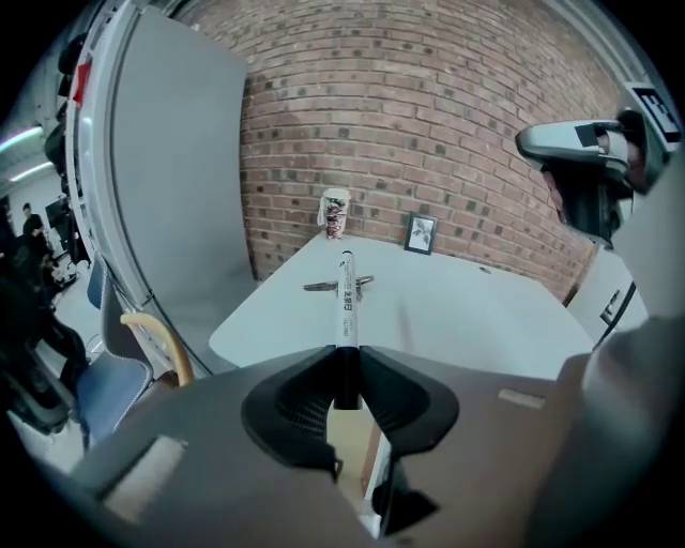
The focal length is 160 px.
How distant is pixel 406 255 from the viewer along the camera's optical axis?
0.582 metres

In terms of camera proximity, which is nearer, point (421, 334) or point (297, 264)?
point (421, 334)

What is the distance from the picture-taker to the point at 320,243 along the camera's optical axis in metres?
0.581

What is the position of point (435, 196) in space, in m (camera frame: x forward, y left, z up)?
(0.544, -0.349, 0.290)

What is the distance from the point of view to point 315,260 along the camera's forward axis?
1.551 ft

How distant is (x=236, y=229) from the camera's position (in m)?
0.641

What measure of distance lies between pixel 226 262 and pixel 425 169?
0.893 meters

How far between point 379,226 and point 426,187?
0.239 metres

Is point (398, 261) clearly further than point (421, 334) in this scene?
Yes

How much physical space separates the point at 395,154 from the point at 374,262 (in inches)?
16.00

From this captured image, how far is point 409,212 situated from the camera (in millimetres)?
598

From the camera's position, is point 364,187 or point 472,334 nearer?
point 472,334

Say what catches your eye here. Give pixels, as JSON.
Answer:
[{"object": "pen", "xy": [345, 294]}]

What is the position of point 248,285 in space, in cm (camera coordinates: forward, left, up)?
(82.1, 52.6, -7.5)

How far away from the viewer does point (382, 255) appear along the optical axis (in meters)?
0.559

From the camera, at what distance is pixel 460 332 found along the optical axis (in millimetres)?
290

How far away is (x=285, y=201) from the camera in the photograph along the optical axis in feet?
2.190

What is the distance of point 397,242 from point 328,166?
419 millimetres
